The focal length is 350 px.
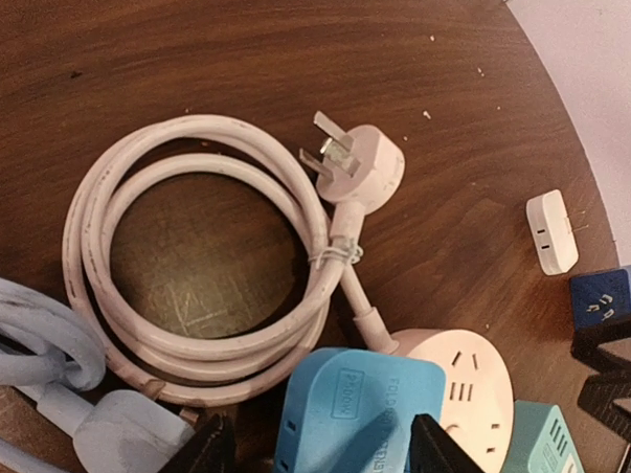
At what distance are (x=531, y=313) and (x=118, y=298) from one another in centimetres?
25.3

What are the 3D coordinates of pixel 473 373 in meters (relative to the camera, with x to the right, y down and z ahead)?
(0.071, 0.061, 0.139)

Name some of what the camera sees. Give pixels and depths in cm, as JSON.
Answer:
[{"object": "blue plug", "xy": [356, 418], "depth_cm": 9.1}, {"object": "loose plug", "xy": [362, 167], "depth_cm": 12.9}, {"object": "round pink socket", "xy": [467, 386], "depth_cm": 13.6}]

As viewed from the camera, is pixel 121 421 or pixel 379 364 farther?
pixel 379 364

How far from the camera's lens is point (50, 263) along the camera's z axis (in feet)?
0.33

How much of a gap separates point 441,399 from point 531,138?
10.97 inches

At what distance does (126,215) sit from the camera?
0.12 meters

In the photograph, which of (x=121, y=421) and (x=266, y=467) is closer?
(x=121, y=421)

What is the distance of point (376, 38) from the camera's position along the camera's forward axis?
20.3cm

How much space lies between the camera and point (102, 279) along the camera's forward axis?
95 millimetres

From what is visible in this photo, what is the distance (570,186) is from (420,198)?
0.25m

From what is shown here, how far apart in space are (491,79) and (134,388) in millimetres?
338

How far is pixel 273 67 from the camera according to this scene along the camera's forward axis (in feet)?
0.52

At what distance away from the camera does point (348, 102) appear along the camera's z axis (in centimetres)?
17.7

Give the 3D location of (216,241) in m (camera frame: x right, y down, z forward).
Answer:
(-0.038, 0.002, 0.130)

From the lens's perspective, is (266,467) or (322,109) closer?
(266,467)

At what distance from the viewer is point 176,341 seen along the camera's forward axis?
10.3 cm

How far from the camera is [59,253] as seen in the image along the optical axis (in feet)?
0.33
